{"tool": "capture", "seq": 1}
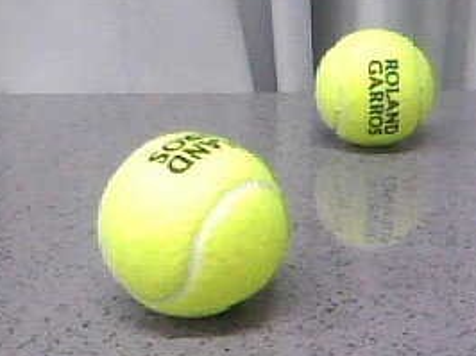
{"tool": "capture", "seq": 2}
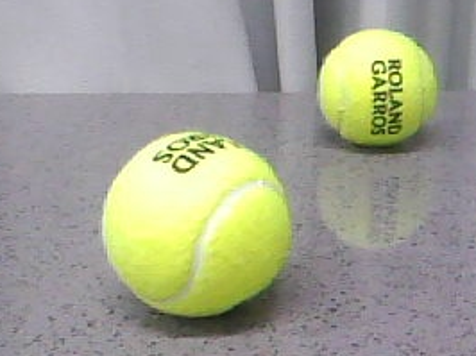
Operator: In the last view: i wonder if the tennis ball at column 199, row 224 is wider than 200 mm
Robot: no
